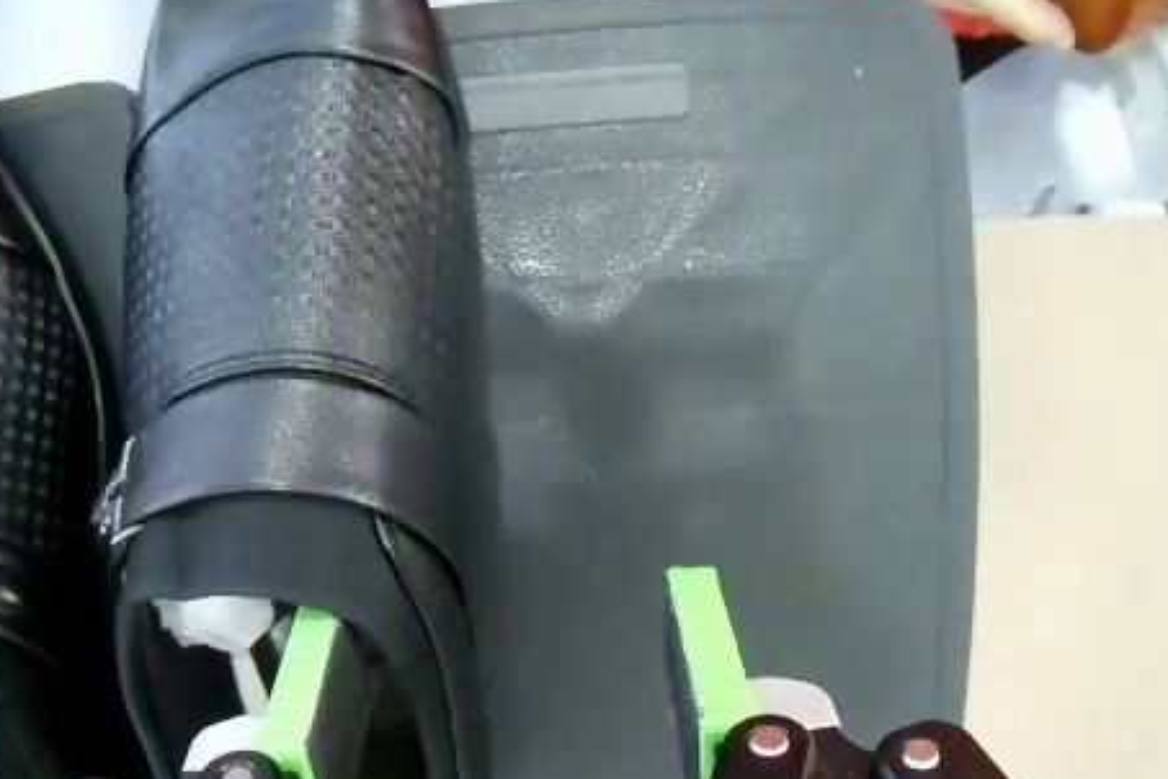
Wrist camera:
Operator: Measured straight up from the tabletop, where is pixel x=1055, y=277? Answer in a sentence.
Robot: Its height is 0 mm.
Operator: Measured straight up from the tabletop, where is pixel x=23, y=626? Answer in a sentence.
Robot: It's 151 mm up.
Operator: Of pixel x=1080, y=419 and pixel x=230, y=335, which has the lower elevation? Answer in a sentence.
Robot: Pixel x=1080, y=419 is lower.
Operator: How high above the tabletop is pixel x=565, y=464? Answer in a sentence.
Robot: It's 91 mm up.
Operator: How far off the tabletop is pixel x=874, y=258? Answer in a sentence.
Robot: It's 104 mm up.
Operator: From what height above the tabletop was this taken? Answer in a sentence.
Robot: The camera is at 336 mm.
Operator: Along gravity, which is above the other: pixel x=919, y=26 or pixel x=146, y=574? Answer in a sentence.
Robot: It's pixel x=146, y=574.
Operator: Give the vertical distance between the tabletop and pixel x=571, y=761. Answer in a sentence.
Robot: It's 69 mm up.
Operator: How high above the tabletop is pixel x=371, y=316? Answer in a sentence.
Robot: It's 175 mm up.
